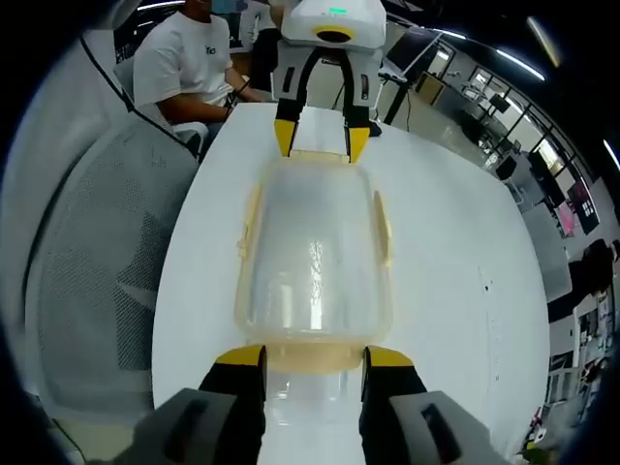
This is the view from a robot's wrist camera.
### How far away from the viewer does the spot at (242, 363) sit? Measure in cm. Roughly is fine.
roughly 8 cm

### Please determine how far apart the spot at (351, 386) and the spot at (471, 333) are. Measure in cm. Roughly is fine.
roughly 25 cm

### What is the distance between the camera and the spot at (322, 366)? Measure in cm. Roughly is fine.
roughly 11 cm

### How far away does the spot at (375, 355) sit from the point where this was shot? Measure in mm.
roughly 92 mm

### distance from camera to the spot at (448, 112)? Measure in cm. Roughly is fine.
roughly 282 cm

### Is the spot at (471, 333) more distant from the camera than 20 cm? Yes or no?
yes

